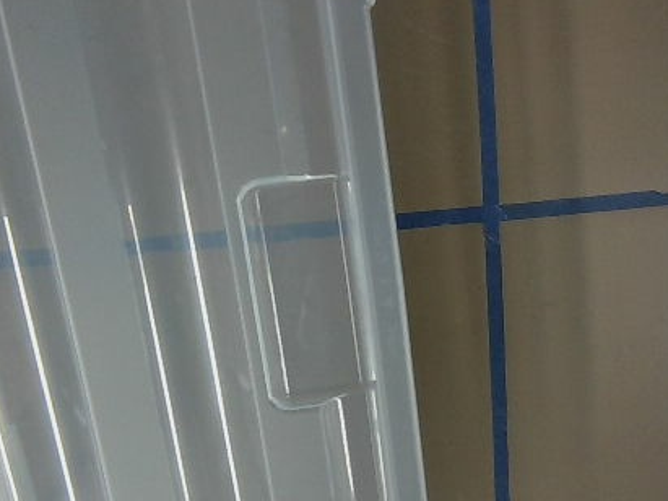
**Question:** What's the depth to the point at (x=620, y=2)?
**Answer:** About 0.436 meters from the camera.

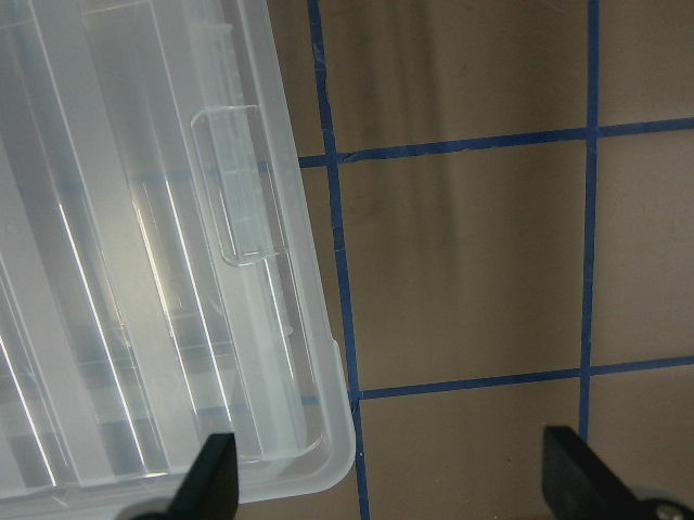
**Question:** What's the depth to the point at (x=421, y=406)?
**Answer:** About 0.520 meters from the camera.

